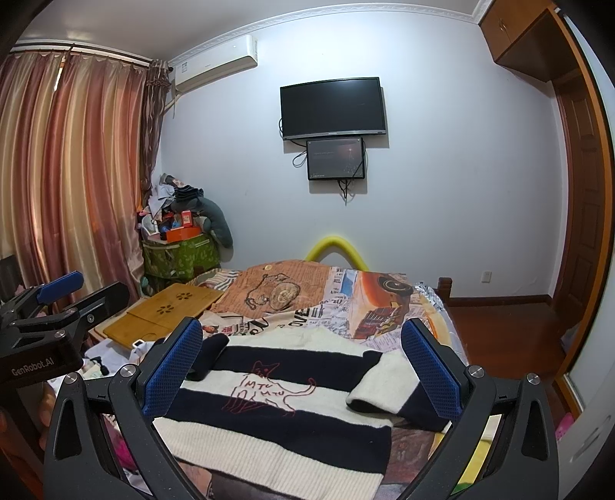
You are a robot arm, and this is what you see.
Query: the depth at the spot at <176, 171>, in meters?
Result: 1.96 m.
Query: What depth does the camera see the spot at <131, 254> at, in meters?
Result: 1.63 m.
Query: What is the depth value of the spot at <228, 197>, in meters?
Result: 1.88 m.
